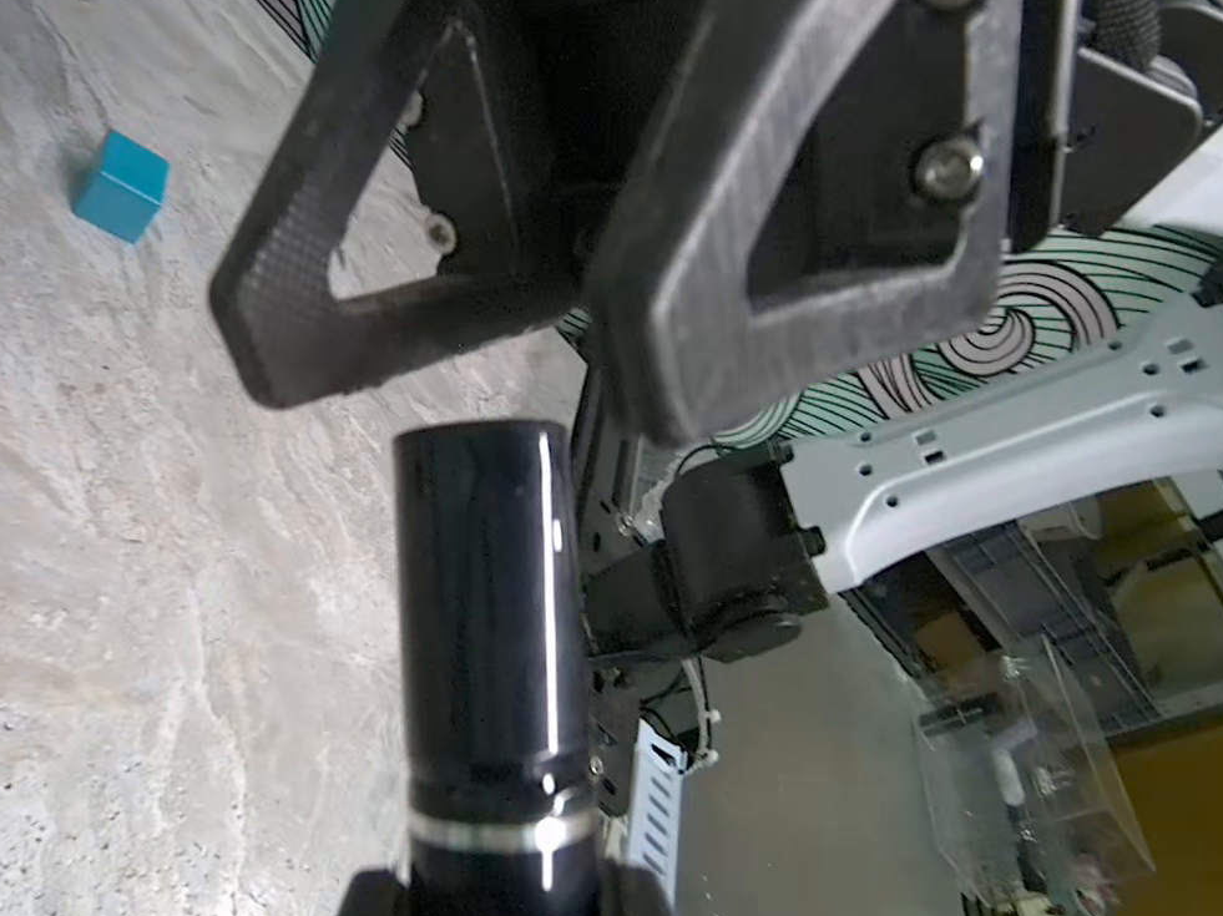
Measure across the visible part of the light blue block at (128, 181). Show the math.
Real span ≈ 4.0 cm
Edges: (105, 230), (145, 149)
Apparent span = √((145 - 105)² + (230 - 149)²) = 90 px
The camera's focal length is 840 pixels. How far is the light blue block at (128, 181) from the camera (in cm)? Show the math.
Depth = focal length · real span / apparent span = 840 · 4.0 / 90 = 37.3 cm
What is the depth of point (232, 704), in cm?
33.1
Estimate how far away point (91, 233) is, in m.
0.389
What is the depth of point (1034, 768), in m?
0.758
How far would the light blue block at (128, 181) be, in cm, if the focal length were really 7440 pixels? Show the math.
Depth = focal length · real span / apparent span = 7440 · 4.0 / 90 = 330.7 cm
